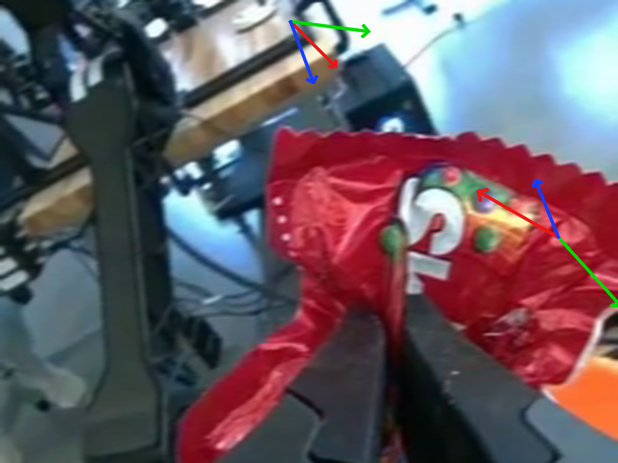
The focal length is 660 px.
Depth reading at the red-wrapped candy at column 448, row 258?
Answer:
10.4 cm
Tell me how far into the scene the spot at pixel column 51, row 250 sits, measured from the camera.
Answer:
164.0 cm
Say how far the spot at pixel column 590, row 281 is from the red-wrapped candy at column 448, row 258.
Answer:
2.2 cm
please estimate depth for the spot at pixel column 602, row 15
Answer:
287.3 cm
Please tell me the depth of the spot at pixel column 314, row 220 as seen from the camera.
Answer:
10.9 cm
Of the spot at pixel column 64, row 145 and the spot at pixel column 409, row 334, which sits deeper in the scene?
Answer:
The spot at pixel column 64, row 145
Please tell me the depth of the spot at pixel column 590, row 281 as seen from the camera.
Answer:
10.1 cm
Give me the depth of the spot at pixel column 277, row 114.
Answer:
144.6 cm
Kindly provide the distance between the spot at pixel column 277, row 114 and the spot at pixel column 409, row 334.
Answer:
138.2 cm
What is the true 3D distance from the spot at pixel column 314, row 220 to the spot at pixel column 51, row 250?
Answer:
165.5 cm
